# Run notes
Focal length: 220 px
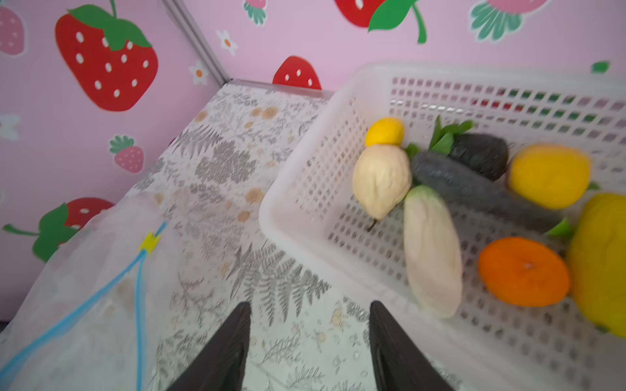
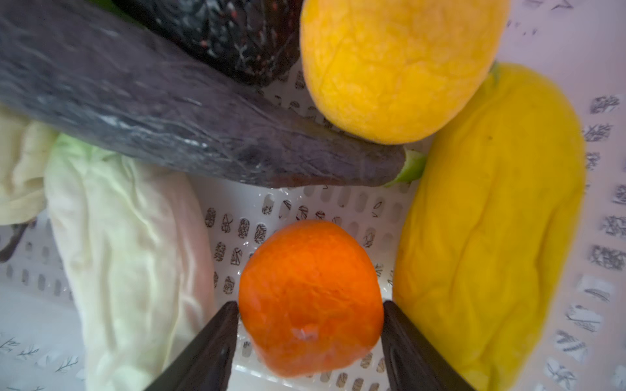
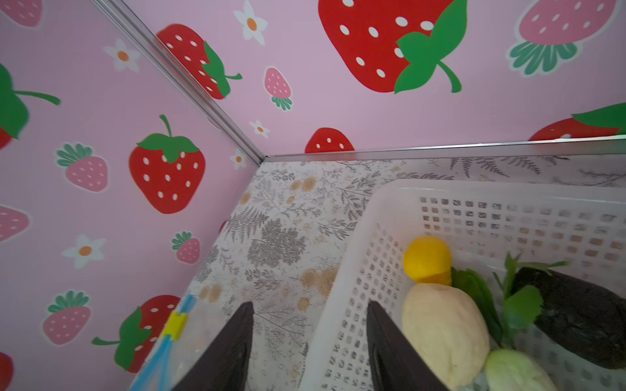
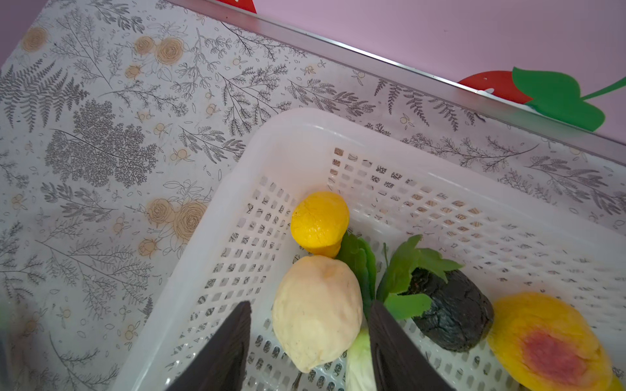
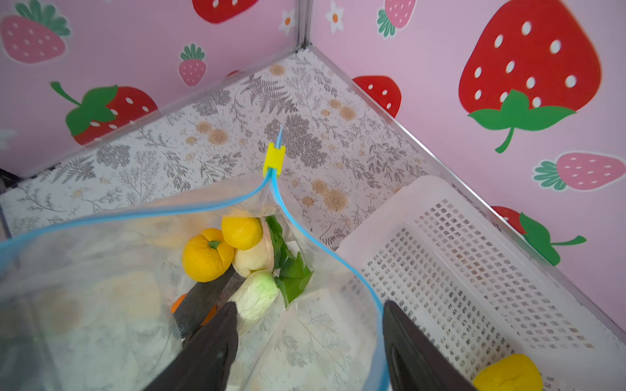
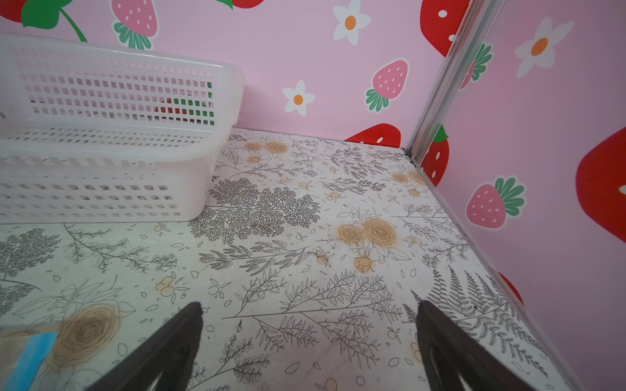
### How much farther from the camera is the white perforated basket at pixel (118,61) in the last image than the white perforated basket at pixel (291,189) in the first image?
2.7 inches

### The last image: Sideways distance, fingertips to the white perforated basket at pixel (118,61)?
10.9 inches to the left

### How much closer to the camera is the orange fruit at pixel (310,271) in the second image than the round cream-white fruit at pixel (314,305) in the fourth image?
3.1 inches

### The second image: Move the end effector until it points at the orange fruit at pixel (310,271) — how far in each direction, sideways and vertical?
0.0 inches to the right / 1.2 inches up

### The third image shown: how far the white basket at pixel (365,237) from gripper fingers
6.4 inches

